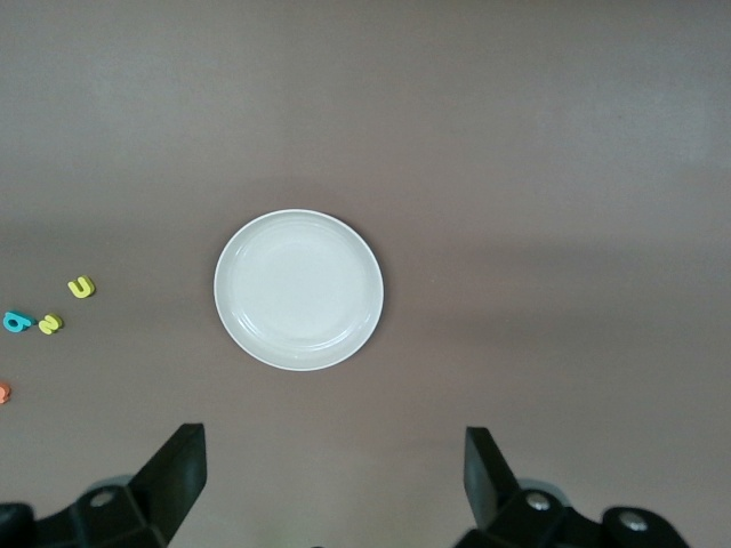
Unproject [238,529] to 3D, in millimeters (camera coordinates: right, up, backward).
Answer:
(-190, -370, -640)

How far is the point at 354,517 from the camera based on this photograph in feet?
2.08

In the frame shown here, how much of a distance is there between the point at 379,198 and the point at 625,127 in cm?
28.7

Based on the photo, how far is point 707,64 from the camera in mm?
475

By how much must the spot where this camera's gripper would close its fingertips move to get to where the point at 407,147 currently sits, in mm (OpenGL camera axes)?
(55, 205, -336)

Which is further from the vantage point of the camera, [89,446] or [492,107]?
[89,446]

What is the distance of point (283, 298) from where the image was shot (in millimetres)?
545

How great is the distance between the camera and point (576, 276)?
0.54 m

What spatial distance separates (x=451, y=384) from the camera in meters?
0.58

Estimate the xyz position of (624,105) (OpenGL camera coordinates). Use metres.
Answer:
(0.284, 0.190, -0.487)

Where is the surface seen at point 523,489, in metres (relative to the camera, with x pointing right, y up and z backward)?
(0.040, -0.055, -0.113)

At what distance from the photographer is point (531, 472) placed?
24.03 inches

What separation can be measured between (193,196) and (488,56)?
367 mm

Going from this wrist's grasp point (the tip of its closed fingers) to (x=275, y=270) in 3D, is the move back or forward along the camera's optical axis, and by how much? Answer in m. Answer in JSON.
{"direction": "forward", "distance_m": 0.371}

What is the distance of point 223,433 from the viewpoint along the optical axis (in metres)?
0.60

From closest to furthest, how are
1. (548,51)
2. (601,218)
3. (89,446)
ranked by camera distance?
(548,51) → (601,218) → (89,446)

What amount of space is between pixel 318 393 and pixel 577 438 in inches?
14.05

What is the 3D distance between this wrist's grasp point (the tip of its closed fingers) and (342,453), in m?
0.48

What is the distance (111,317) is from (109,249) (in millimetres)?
89

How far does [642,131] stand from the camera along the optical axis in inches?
19.44

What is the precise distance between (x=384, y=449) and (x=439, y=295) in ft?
0.76

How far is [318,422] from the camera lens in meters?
0.59

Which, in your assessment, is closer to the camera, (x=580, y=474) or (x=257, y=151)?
(x=257, y=151)

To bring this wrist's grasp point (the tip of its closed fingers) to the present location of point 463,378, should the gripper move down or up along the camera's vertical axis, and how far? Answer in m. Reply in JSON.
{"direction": "down", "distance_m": 0.074}

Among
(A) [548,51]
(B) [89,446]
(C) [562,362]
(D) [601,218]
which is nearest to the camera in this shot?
(A) [548,51]

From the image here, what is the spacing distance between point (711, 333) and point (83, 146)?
0.80 m
